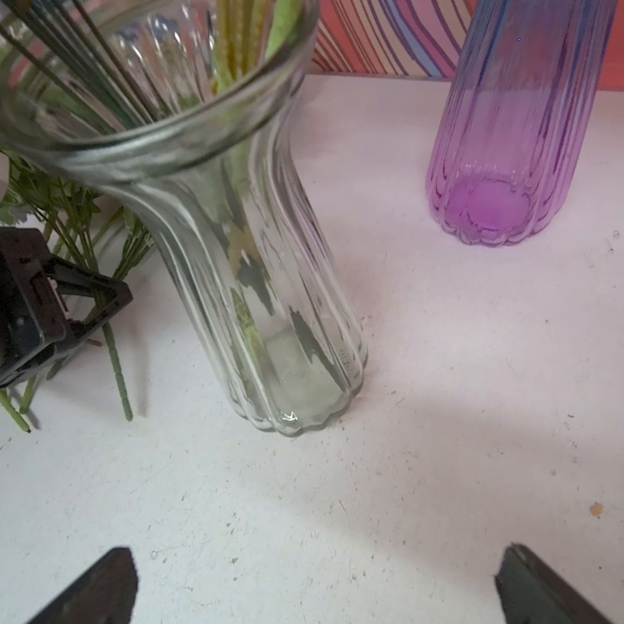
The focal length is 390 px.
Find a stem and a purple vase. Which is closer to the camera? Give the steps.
Stem: at (113, 350), depth ~ 33.3 cm
Purple vase: at (506, 162), depth ~ 25.5 cm
Depths: 25.5 < 33.3
Closer: purple vase
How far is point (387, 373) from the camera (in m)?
0.28
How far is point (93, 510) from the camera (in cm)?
27.3
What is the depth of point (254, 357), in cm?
19.2
